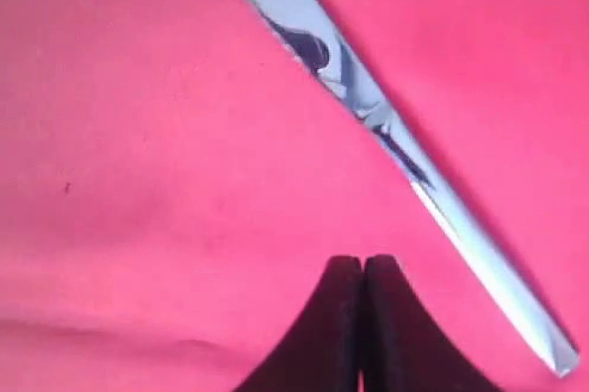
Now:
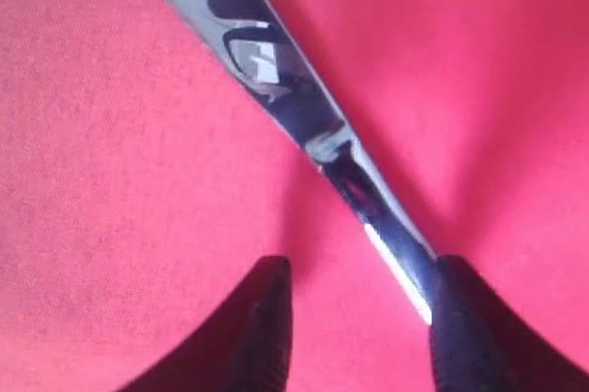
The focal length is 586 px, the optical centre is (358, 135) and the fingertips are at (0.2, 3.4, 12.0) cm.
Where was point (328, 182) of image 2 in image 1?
[383, 149]
